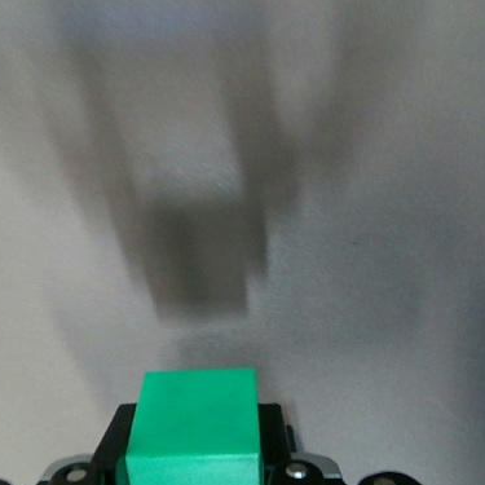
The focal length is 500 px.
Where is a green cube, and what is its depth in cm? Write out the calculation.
Position in the image: (193, 458)
Edges: (126, 459), (260, 454)
Span in the image = √((260 − 126)² + (459 − 454)²) = 134 px
True span ≈ 3.4 cm
Depth = focal length × true span / span in the image = 500 × 3.4 / 134 = 12.7 cm
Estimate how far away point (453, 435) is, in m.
0.25
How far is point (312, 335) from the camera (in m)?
0.21
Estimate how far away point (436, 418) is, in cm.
23.9
